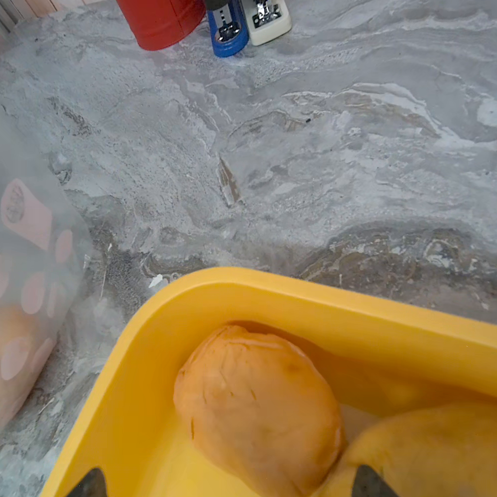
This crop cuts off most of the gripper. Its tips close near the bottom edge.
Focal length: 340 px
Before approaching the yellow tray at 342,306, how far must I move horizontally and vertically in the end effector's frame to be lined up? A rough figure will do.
right: 0.04 meters and up: 0.03 meters
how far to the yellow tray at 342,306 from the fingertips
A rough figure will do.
0.07 meters
